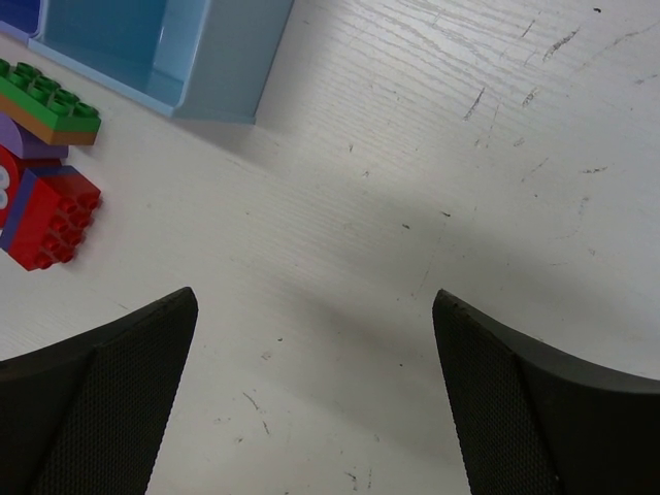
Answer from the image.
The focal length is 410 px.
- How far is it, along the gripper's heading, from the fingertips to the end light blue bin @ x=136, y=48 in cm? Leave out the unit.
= 14.2
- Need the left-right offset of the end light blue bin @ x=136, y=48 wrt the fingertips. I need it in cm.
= left: 10.0
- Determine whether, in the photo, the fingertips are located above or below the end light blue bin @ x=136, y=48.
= below
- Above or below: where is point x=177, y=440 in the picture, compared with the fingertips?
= below
